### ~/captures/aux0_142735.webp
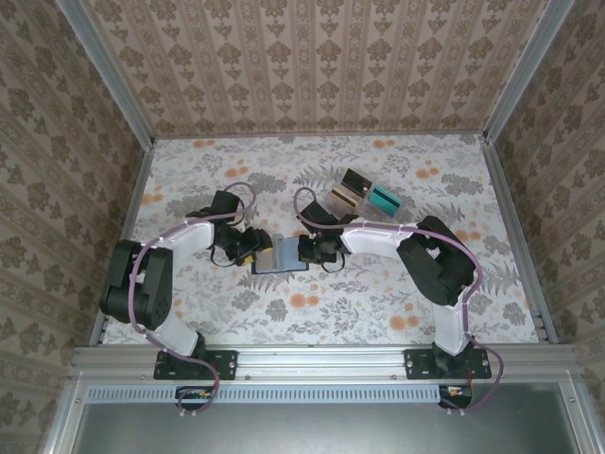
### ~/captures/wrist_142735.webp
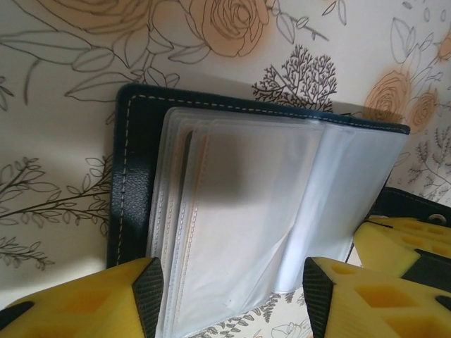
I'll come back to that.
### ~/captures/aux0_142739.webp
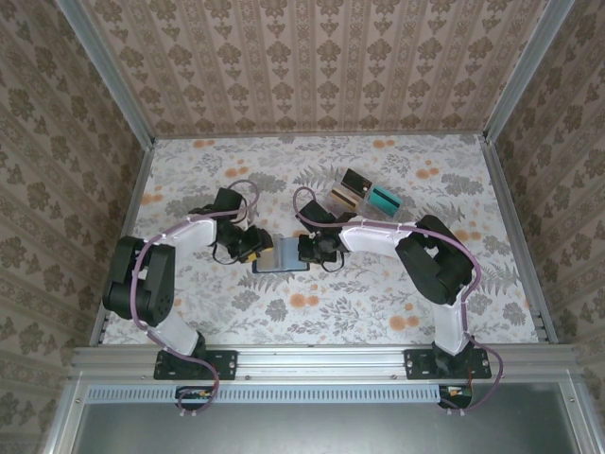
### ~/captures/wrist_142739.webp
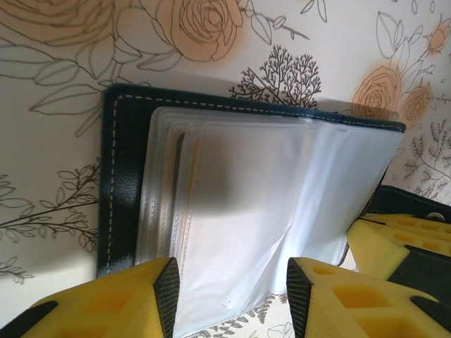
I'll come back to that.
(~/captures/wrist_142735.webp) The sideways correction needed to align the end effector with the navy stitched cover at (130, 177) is 3.2 cm left.
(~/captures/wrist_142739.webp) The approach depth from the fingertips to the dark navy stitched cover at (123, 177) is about 0.9 cm.
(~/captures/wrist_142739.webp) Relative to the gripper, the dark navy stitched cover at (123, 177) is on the left.
